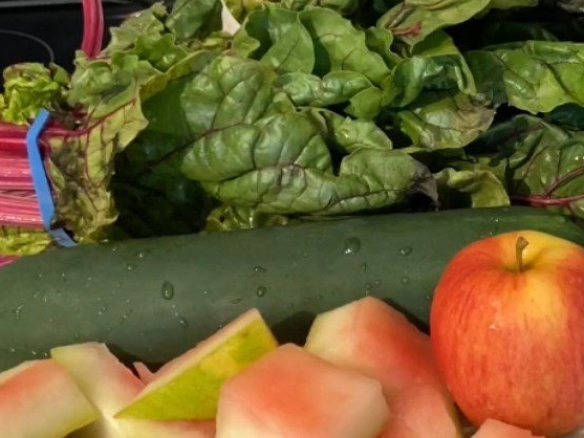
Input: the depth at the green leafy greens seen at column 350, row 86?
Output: Along the camera's viewing axis, the green leafy greens seen at column 350, row 86 is 27.0 in out.
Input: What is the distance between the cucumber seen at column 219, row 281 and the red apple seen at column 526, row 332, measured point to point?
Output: Between the cucumber seen at column 219, row 281 and the red apple seen at column 526, row 332, the distance is 5.5 in.
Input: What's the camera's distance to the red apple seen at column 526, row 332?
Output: From the viewpoint of this photo, the red apple seen at column 526, row 332 is 23.1 in away.
